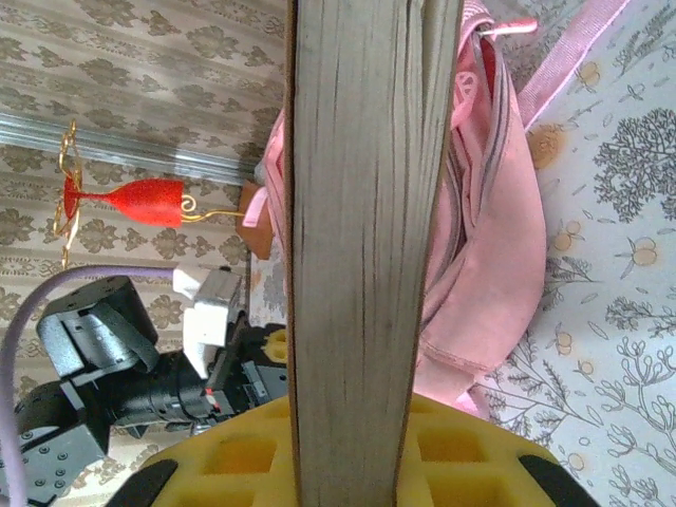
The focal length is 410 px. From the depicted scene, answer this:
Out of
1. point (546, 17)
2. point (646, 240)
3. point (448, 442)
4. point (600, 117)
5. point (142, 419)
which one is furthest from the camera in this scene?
point (142, 419)

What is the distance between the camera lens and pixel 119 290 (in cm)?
31.1

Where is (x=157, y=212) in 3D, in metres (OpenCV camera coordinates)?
(-0.302, -0.067, 0.678)

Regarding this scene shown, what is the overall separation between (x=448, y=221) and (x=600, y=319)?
106 millimetres

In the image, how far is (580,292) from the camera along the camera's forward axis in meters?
0.24

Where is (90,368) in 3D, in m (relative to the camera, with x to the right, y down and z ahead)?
(-0.190, 0.087, 0.310)

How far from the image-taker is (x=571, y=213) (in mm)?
255

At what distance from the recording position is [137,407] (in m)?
0.33

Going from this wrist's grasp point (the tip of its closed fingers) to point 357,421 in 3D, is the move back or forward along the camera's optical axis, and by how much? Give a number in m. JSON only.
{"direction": "back", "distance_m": 0.034}

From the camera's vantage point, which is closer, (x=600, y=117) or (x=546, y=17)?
(x=600, y=117)

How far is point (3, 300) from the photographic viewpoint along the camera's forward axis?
2.307 feet

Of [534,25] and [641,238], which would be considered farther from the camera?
[534,25]

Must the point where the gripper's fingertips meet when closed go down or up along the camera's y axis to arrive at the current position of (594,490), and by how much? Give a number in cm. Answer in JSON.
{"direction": "down", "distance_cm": 9.7}

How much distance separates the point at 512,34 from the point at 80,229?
2.613 ft

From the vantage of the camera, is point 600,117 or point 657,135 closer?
point 657,135

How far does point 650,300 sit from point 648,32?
0.15m

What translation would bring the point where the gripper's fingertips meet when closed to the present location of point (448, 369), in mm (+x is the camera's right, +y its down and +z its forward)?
(72, 43, 187)

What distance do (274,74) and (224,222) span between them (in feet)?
1.26

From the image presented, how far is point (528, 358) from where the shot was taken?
0.27m

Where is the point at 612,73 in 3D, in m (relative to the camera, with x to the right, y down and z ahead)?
(0.160, -0.106, 0.241)

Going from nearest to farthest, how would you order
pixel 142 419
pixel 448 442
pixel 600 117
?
1. pixel 448 442
2. pixel 600 117
3. pixel 142 419

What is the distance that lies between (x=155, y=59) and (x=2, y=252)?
0.44 m

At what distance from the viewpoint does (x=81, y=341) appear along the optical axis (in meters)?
0.30

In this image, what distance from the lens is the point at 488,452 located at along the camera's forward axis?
2.50 inches

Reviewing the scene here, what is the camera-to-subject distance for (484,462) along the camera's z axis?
61 millimetres

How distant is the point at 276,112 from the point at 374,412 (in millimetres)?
753

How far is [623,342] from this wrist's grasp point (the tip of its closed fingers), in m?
0.20
